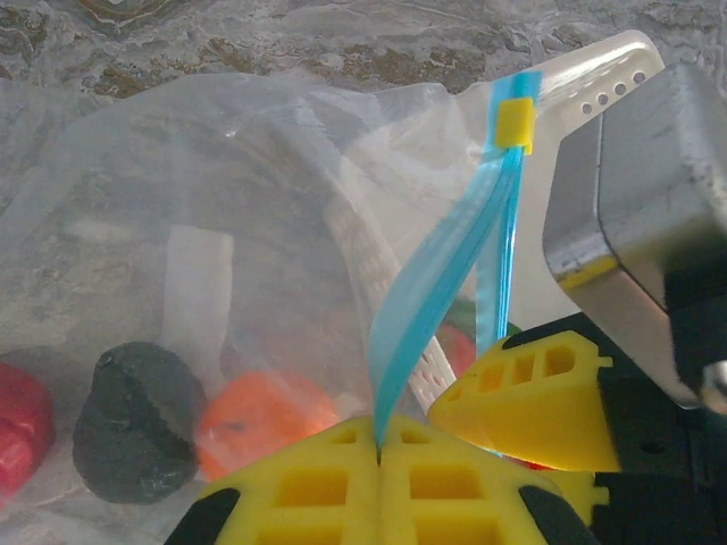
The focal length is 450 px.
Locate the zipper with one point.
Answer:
(439, 302)

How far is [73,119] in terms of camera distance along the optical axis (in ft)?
0.82

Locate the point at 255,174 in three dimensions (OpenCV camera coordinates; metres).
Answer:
(-0.072, -0.063, 0.282)

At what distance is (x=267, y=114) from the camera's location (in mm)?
290

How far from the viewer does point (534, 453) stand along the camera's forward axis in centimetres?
14.0

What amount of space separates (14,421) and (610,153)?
0.24 m

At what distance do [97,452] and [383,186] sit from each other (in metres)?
0.22

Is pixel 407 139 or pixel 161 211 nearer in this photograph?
pixel 161 211

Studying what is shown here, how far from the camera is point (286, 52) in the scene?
30.0 cm

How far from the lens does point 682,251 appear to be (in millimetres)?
52

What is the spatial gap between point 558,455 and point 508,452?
0.052 feet

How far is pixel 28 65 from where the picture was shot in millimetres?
247

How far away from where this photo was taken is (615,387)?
4.29 inches

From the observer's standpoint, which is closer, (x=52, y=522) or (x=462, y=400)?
(x=462, y=400)

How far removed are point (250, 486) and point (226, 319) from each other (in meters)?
0.21

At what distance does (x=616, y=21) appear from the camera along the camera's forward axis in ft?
1.36

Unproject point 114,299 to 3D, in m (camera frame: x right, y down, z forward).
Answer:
(-0.142, 0.015, 0.247)

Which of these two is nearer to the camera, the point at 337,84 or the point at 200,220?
the point at 200,220
